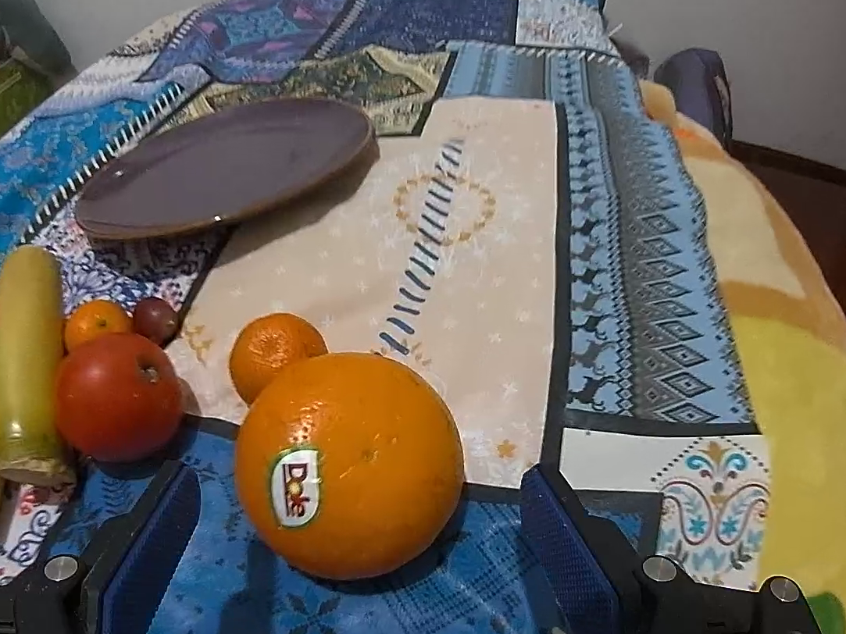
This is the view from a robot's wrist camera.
9 centimeters wide hole, the stickered orange pass or not
Return a boolean.
true

the dark empty plate vs the tomato, which is further away
dark empty plate

